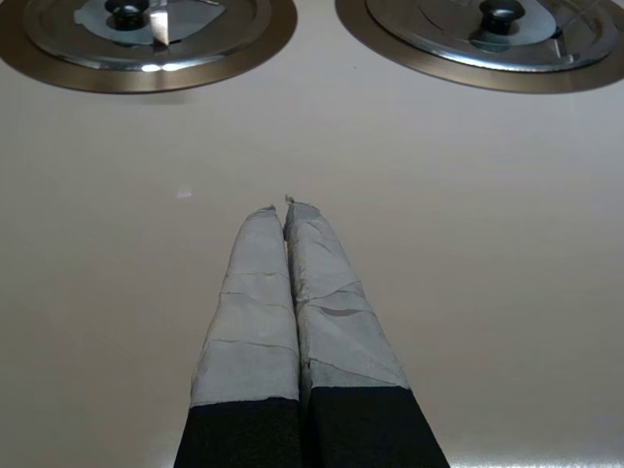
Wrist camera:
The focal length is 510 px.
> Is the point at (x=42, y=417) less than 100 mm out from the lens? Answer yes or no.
no
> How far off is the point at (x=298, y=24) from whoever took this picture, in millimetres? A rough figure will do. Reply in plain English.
About 519 mm.
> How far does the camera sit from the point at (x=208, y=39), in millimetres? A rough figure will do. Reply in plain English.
I'd say 471 mm.
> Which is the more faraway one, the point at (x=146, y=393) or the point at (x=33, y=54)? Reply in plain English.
That's the point at (x=33, y=54).
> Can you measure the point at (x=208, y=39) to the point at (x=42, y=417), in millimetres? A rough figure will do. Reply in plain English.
It's about 364 mm.
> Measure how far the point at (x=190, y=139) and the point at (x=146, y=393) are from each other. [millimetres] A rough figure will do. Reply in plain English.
Best guess: 203 mm.
